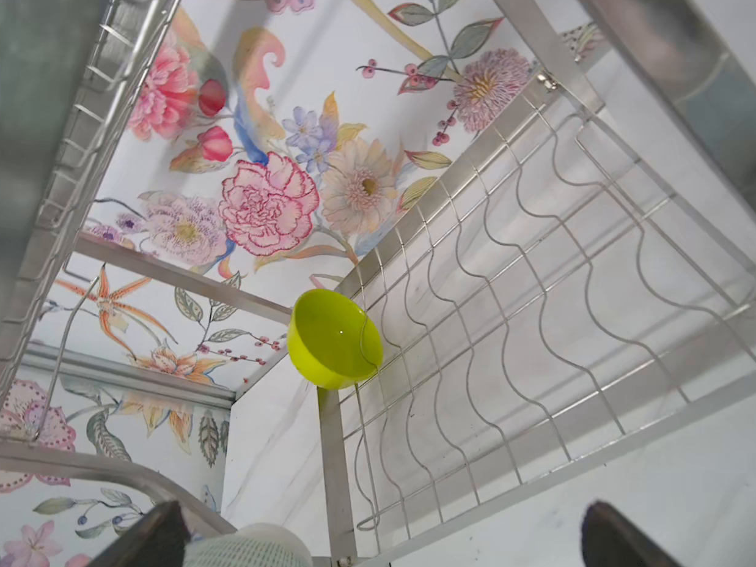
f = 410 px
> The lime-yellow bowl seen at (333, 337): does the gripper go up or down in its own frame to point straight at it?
down
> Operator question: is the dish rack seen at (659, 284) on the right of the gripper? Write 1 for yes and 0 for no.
1
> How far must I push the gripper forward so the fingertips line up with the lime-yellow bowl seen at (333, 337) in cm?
33.6
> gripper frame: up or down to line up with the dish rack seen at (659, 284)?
down
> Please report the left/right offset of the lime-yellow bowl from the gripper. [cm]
4.5 left
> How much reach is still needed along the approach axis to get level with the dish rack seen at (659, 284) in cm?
20.0
